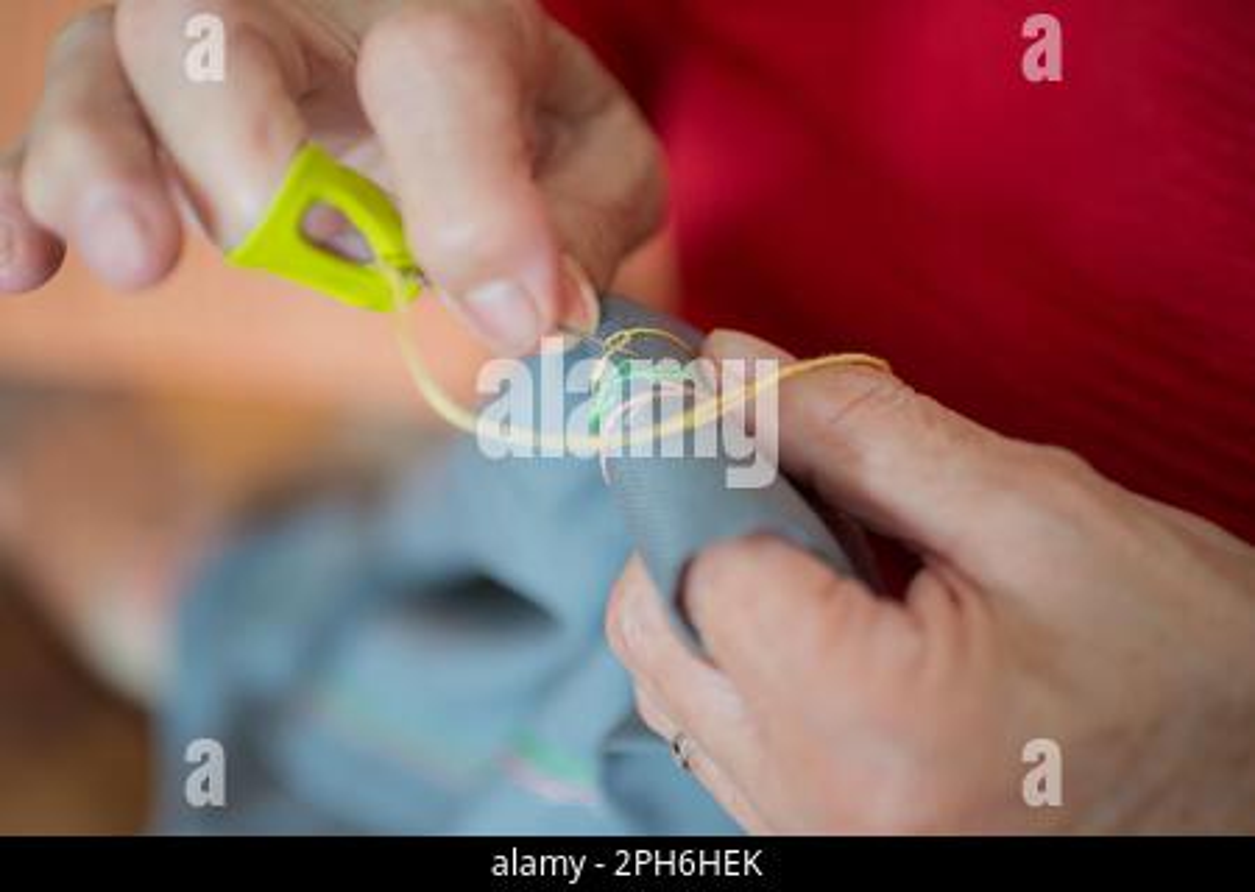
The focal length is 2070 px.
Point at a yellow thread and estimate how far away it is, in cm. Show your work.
Position in the image: (609, 349)
Edge pixels: (414, 383), (888, 366)
Apparent span = √((888 - 414)² + (383 - 366)²) = 474 px
True span ≈ 9.5 cm
Distance from the camera = focal length × true span / apparent span = 2070 × 9.5 / 474 = 41.5 cm
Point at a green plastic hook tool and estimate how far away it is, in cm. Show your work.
Position in the image: (319, 260)
Edge pixels: (271, 202), (419, 288)
Apparent span = √((419 - 271)² + (288 - 202)²) = 171 px
True span ≈ 3.5 cm
Distance from the camera = focal length × true span / apparent span = 2070 × 3.5 / 171 = 42.4 cm
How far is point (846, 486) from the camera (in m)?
0.417
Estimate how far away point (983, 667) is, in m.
0.385
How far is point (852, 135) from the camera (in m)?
0.523
